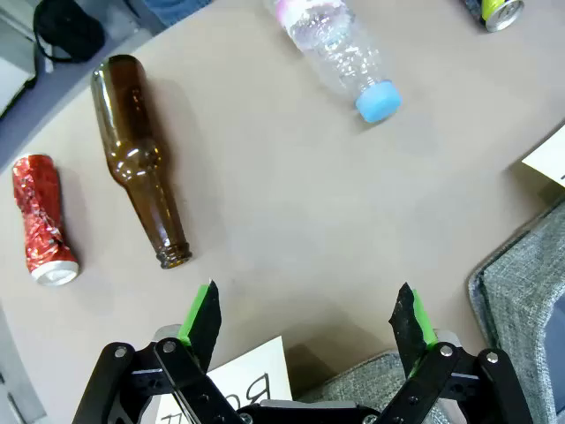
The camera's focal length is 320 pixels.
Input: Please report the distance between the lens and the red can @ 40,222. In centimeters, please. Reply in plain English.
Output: The red can @ 40,222 sits 25 cm from the camera.
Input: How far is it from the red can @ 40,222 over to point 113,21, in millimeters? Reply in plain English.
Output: distance from the red can @ 40,222 to point 113,21 is roughly 1762 mm
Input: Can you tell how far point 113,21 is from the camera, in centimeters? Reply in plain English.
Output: Point 113,21 has a depth from the camera of 140 cm.
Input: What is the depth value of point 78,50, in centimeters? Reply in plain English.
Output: The camera is separated from point 78,50 by 133 cm.
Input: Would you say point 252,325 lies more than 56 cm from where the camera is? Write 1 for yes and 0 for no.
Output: 0
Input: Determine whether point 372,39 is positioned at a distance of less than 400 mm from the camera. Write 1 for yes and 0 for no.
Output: 1
